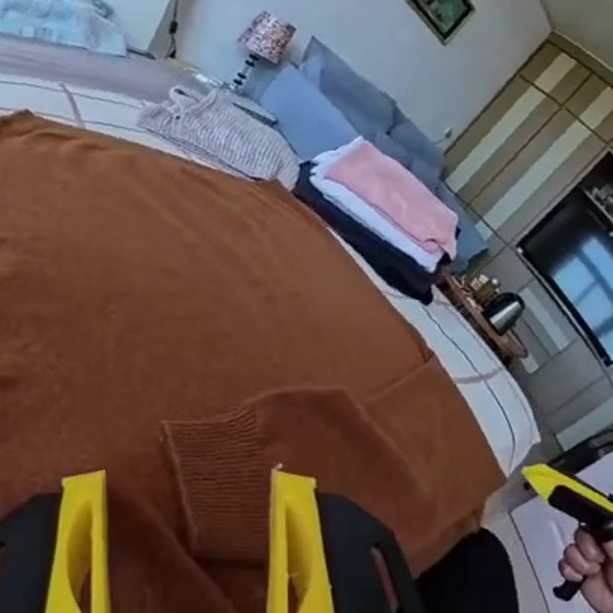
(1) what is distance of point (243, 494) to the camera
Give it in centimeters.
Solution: 23.4 centimeters.
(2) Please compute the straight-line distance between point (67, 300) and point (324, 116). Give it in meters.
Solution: Around 2.328 meters.
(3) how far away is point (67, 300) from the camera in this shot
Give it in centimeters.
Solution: Estimated at 26.7 centimeters.
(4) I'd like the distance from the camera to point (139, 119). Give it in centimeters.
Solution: Close to 80.3 centimeters.
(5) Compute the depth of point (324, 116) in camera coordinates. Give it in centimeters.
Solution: Depth: 233.5 centimeters.
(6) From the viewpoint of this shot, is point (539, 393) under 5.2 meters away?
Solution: yep
